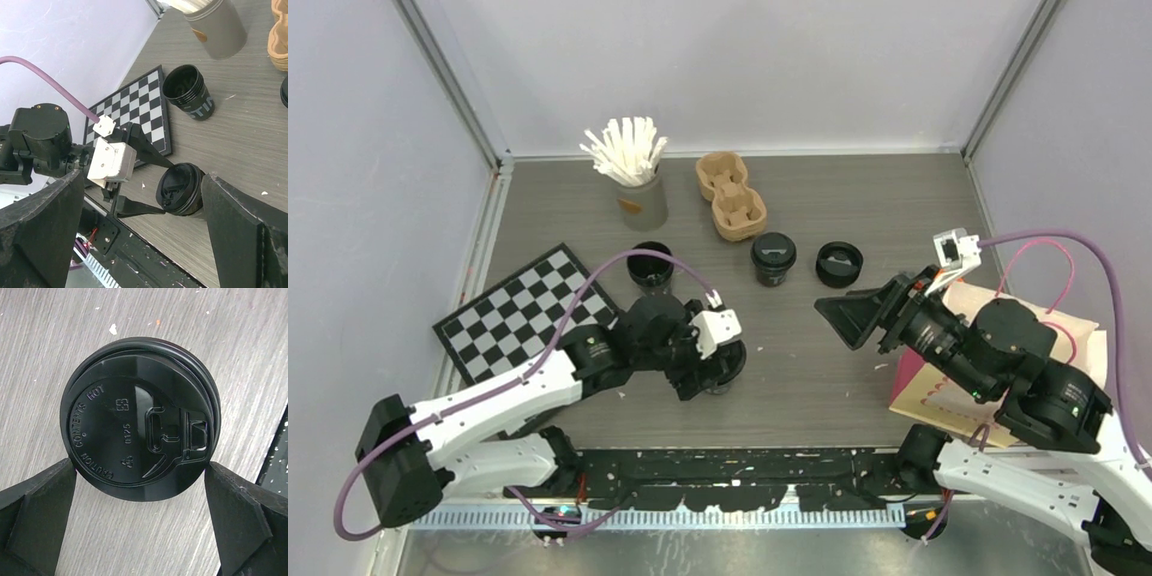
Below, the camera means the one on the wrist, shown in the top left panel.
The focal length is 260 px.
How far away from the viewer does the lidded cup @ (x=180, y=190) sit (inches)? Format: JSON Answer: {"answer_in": 16.4}
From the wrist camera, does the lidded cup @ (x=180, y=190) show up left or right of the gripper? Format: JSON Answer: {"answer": "right"}
